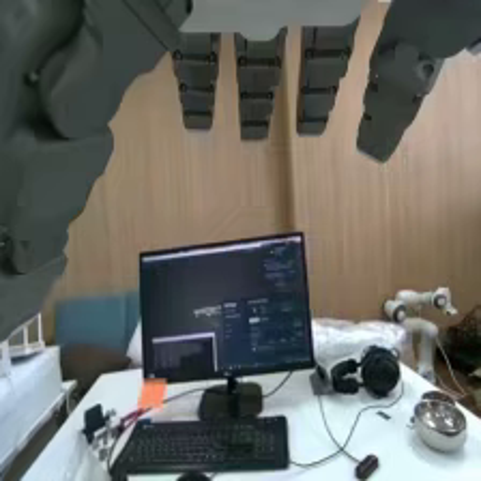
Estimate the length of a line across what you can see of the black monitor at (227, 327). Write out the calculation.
Actual size ≈ 53.5 cm
Opposite edges: (143, 335), (310, 320)
Size in the image = √((310 − 143)² + (335 − 320)²) = 168 px
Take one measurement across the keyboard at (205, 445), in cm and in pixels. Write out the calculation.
Actual size ≈ 43.4 cm
Opposite edges: (124, 450), (287, 441)
Size in the image = √((287 − 124)² + (450 − 441)²) = 163 px
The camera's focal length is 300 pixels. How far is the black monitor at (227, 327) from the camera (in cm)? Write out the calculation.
Distance = focal length × actual size / size in the image = 300 × 53.5 / 168 = 95.5 cm
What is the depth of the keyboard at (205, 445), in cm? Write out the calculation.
Distance = focal length × actual size / size in the image = 300 × 43.4 / 163 = 79.9 cm
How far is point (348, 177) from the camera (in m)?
2.568
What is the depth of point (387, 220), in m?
2.622
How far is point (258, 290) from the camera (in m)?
0.945
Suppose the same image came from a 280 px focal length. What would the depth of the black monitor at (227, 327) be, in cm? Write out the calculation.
Distance = focal length × actual size / size in the image = 280 × 53.5 / 168 = 89.2 cm
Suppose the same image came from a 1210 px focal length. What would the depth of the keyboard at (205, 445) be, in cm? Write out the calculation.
Distance = focal length × actual size / size in the image = 1210 × 43.4 / 163 = 322.2 cm
